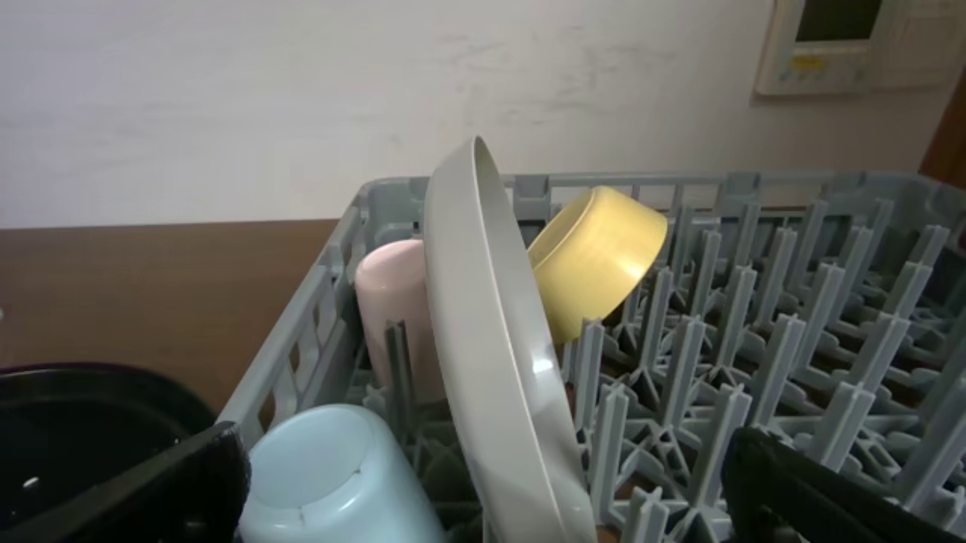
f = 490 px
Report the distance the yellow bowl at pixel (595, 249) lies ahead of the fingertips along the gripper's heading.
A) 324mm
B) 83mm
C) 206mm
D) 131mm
C) 206mm
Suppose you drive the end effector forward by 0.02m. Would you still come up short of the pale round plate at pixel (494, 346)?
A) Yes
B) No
A) Yes
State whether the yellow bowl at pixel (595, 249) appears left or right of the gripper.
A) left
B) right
B) right
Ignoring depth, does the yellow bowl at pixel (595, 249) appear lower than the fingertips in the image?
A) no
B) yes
A) no
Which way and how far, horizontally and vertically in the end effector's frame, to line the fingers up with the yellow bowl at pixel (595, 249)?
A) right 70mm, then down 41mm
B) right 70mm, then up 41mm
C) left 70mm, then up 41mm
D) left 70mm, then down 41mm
A) right 70mm, then down 41mm
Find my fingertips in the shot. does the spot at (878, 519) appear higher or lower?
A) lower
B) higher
A) lower
